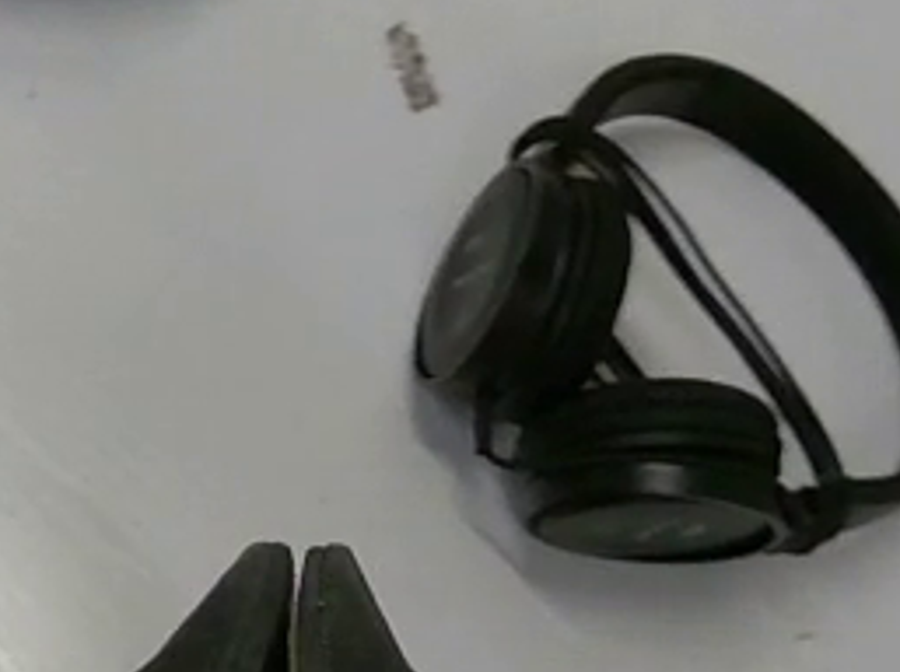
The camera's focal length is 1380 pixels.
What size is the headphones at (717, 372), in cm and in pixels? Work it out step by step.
Real size ≈ 13.2 cm
Edges: (544, 125), (833, 538)
Apparent size = √((833 - 544)² + (538 - 125)²) = 504 px
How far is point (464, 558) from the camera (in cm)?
37.3
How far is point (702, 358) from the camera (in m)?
0.41
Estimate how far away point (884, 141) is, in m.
0.46
